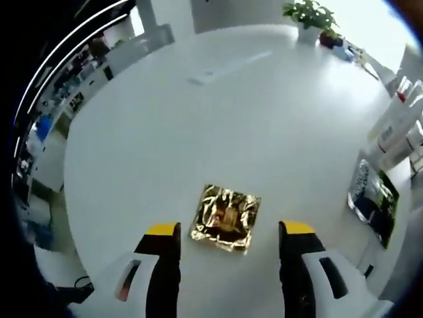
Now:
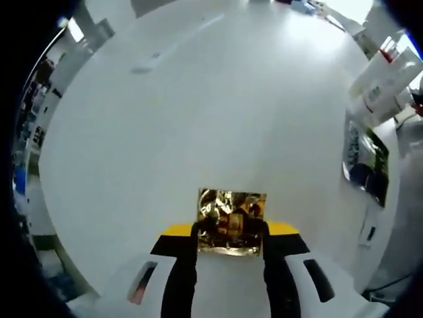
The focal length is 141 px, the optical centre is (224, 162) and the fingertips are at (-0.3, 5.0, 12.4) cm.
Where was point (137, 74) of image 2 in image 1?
[189, 84]
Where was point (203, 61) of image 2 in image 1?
[247, 89]
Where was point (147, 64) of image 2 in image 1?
[200, 78]
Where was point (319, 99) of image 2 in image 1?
[338, 137]
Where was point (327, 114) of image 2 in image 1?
[342, 150]
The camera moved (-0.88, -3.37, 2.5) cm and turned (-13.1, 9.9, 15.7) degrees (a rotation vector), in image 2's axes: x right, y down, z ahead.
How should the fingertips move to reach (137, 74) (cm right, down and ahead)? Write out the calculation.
Same point in image 1: (189, 84)
Lens distortion: too large to triangulate
Depth by eye ~ 16.9 cm
Right of the camera ~ -14.8 cm
Down from the camera ~ -15.0 cm
From the fingertips = (right, down, depth) - fingertips = (-14.8, -15.0, 16.9) - (-0.3, 5.0, 12.4) = (-14.5, -20.0, 4.5) cm
Between the fingers? no
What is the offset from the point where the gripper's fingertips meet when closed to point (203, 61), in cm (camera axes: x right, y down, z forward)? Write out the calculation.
Same point in image 1: (247, 89)
Lens distortion: too large to triangulate
Depth by eye ~ 16.7 cm
Right of the camera ~ -3.2 cm
Down from the camera ~ -14.9 cm
From the fingertips = (right, down, depth) - fingertips = (-3.2, -14.9, 16.7) - (-0.3, 5.0, 12.4) = (-2.9, -19.9, 4.3) cm
Between the fingers? no
